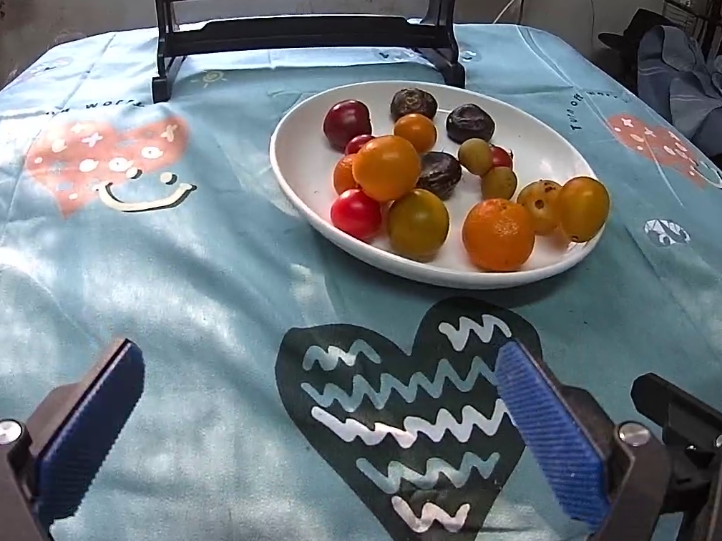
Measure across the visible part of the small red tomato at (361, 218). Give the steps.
Physical size ≈ 3.2 cm
Opposite edges: (336, 199), (378, 231)
Size in pixels = √((378 − 336)² + (231 − 199)²) = 53 px
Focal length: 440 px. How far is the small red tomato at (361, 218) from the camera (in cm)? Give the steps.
Distance = focal length × physical size / size in pixels = 440 × 3.2 / 53 = 26.6 cm
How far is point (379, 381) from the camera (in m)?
0.212
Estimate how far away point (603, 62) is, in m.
1.147
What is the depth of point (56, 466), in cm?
6.2
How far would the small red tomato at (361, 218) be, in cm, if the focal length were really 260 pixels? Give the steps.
Distance = focal length × physical size / size in pixels = 260 × 3.2 / 53 = 15.7 cm
